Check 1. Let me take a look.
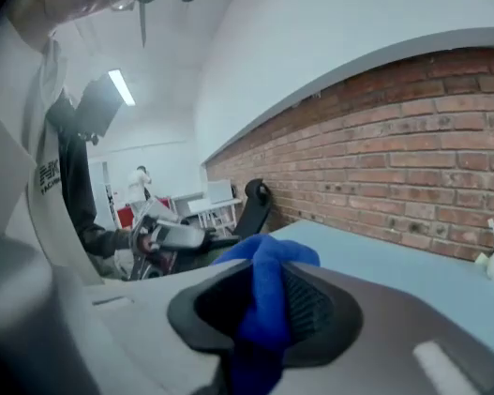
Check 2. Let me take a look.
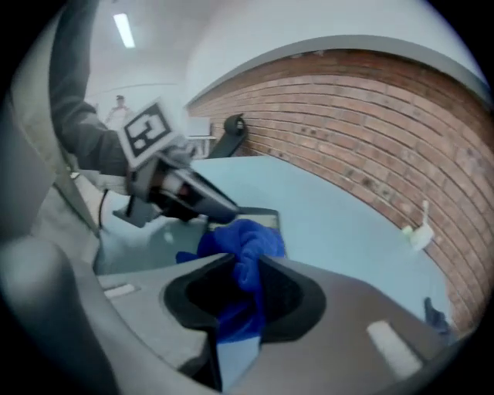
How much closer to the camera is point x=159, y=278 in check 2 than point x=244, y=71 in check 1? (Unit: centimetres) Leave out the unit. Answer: 79.0
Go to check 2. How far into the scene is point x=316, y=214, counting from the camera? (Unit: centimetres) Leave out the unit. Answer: 28.9
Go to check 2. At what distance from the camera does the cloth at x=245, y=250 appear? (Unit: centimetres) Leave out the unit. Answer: 10.9
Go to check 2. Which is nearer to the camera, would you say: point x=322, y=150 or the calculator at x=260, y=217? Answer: calculator at x=260, y=217
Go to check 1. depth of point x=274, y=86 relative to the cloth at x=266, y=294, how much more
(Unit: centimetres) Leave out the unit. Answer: 52.5
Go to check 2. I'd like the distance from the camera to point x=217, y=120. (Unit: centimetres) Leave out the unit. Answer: 135.9
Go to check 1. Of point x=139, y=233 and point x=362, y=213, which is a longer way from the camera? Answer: point x=362, y=213
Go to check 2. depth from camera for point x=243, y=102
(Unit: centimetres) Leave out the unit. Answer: 88.9
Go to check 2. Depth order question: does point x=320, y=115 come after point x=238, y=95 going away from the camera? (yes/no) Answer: No.
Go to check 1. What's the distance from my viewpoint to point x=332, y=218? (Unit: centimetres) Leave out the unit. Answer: 63.7
